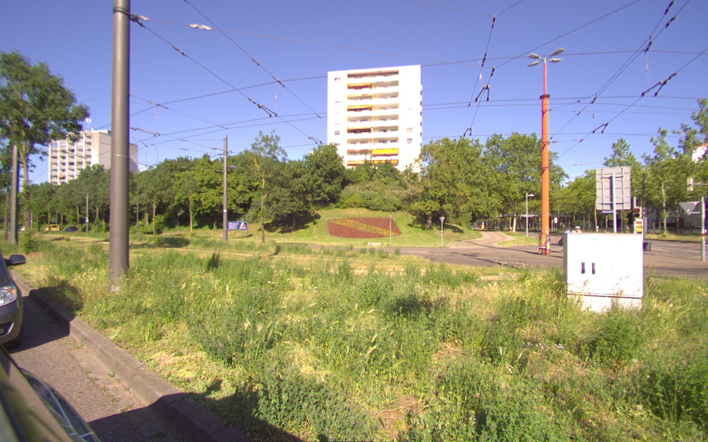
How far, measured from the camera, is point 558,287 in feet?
22.7

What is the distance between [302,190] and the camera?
1727 inches

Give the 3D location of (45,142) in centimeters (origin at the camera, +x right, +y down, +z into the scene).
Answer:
(-1300, -322, 1576)

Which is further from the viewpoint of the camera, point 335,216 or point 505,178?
point 505,178

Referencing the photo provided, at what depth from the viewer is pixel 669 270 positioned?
29.3 ft

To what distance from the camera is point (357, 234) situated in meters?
44.2

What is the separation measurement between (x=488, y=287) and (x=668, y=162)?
40.5 m

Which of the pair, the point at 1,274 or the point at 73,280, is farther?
the point at 73,280

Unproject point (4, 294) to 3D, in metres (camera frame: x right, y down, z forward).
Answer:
(-4.10, 0.87, 4.39)

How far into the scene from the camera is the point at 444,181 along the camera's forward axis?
44.0m

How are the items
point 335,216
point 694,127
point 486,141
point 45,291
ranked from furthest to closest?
1. point 486,141
2. point 335,216
3. point 694,127
4. point 45,291

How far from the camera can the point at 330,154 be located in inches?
2049

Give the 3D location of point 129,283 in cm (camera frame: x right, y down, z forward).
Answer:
(-411, 117, 689)

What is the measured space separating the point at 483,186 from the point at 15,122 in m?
64.7

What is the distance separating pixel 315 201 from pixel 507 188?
38219 mm

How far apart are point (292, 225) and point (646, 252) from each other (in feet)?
149

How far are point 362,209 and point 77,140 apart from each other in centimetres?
4111

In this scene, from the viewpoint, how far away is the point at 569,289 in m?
6.67

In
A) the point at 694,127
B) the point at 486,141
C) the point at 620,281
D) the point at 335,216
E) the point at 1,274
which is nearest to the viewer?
the point at 1,274

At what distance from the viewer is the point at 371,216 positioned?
52.1 meters

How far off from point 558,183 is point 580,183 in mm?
3773

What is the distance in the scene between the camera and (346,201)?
2134 inches

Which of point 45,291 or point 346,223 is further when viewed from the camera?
point 346,223
